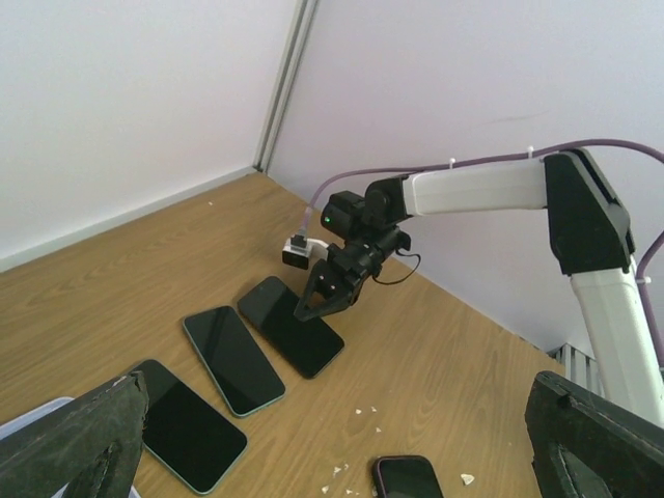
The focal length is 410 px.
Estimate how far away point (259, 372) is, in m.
0.485
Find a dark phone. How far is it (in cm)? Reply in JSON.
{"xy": [188, 435], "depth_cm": 40.1}
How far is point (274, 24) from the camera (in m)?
0.704
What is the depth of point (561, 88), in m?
0.617
